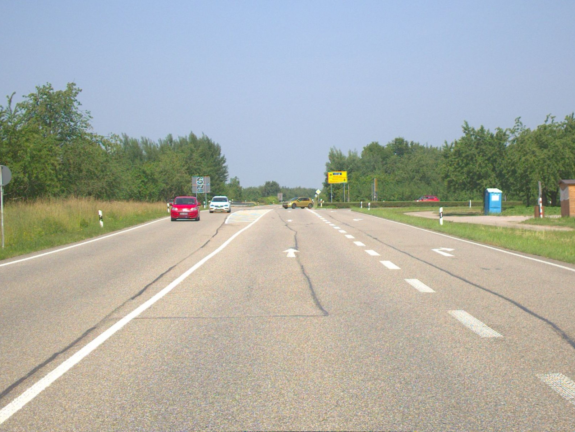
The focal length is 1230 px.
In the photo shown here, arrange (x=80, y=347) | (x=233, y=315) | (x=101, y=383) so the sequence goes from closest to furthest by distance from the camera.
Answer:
(x=101, y=383) < (x=80, y=347) < (x=233, y=315)

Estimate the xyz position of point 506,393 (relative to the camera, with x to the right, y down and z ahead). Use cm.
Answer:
(173, 139, 970)

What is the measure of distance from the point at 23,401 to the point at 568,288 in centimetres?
1287

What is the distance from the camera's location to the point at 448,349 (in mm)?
12536

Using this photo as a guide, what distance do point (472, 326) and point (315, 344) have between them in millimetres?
2605

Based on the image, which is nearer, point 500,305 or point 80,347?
point 80,347

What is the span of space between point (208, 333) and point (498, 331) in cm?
334

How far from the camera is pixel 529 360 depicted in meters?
11.7

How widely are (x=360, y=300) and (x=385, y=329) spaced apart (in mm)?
4081

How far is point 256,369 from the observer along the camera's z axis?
11191 mm

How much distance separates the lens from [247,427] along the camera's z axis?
8.28 m

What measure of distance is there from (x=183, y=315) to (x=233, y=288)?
4.69m

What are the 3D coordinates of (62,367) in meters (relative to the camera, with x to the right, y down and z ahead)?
(-2.09, 1.39, 11.50)

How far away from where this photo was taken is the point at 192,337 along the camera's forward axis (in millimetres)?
13681

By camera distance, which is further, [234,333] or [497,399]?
[234,333]

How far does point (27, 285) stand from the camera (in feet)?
72.1

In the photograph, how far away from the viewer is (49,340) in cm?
1350

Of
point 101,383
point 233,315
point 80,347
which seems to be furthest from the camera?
point 233,315

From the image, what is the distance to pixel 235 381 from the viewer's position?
1042cm

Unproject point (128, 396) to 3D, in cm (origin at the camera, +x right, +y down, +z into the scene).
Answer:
(-125, 140, 967)

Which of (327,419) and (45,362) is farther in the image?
(45,362)

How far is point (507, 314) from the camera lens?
16.3 metres

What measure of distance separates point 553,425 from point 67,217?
158ft
